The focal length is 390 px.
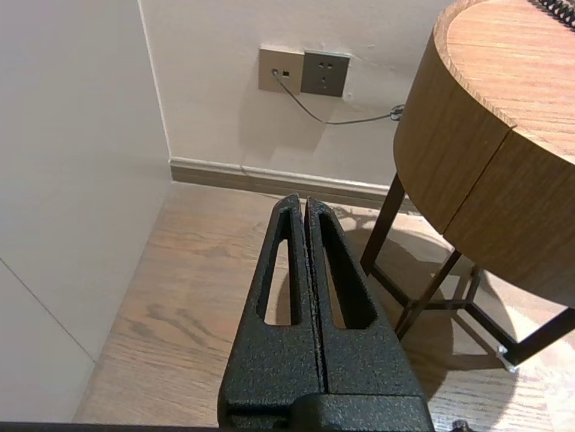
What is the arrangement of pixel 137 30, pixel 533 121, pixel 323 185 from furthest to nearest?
pixel 323 185, pixel 137 30, pixel 533 121

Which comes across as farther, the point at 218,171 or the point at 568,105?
the point at 218,171

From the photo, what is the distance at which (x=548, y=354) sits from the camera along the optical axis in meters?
0.794

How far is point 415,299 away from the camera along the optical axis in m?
0.784

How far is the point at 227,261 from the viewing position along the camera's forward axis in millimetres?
866

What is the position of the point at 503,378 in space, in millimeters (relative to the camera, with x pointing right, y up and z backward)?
(413, -311, -754)

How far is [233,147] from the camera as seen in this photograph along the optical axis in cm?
91.9

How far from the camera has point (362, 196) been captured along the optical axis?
3.188 ft

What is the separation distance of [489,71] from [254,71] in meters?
0.480

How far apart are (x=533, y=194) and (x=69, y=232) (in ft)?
1.945

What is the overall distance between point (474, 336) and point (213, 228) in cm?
61.2

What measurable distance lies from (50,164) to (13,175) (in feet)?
0.227

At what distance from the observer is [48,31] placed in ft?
1.549

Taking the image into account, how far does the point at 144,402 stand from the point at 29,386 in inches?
7.69

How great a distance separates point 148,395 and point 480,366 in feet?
2.059

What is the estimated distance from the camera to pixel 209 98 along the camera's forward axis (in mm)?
821

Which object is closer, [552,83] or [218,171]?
[552,83]

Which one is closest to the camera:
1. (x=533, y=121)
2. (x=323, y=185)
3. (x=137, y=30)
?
(x=533, y=121)

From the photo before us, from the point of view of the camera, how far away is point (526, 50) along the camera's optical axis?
1.393ft

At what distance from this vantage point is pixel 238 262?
0.867 metres

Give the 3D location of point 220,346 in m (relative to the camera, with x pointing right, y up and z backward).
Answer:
(-0.130, -0.250, -0.737)

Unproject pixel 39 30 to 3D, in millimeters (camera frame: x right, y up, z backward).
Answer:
(-302, 225, -456)

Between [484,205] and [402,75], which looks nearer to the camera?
[484,205]
